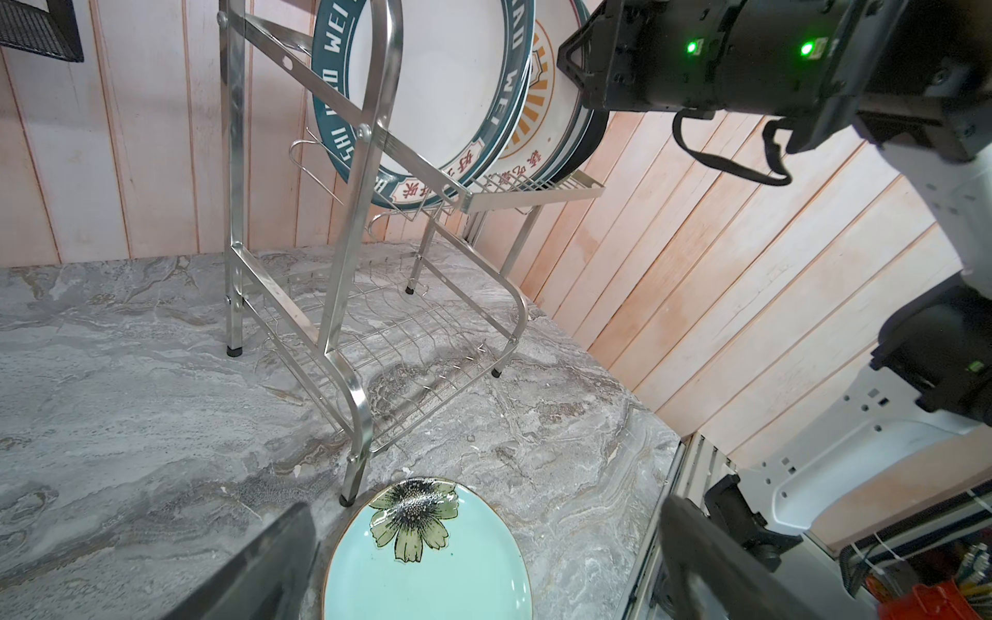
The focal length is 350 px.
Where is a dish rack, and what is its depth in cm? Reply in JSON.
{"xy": [377, 347], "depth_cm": 52.9}
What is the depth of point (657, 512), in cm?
52.3
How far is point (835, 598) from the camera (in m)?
0.550
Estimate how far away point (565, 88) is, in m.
0.312
